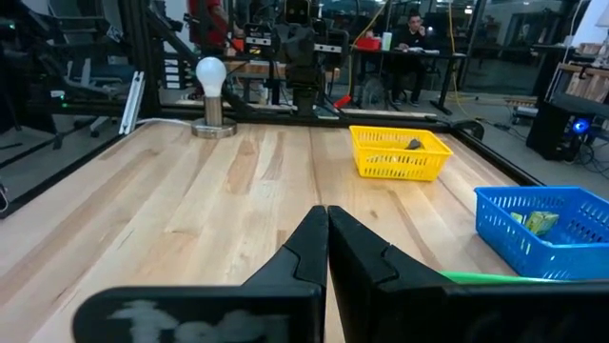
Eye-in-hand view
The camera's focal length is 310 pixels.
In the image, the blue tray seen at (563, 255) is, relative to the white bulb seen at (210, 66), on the right.
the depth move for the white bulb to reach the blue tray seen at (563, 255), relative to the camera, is closer
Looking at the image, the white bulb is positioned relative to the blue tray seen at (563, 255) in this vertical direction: up.
